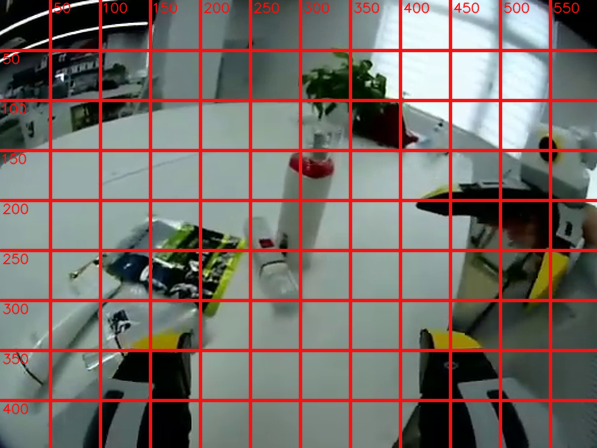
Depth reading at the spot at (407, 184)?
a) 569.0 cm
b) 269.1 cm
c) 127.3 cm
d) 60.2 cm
d
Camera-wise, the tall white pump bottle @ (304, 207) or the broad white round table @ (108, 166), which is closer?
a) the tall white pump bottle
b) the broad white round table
a
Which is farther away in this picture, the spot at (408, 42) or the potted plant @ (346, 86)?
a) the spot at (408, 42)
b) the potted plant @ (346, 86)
a
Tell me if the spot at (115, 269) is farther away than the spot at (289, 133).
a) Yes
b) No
b
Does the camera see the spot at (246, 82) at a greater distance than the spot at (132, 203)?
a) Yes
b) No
a
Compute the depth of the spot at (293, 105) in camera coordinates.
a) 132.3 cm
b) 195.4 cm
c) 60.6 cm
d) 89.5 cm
a
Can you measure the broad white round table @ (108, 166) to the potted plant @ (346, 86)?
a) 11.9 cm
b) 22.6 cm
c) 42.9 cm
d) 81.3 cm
d
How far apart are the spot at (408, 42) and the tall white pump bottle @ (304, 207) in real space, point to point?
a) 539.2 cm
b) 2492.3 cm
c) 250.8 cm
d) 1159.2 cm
c
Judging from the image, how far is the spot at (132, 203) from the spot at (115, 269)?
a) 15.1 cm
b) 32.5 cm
a
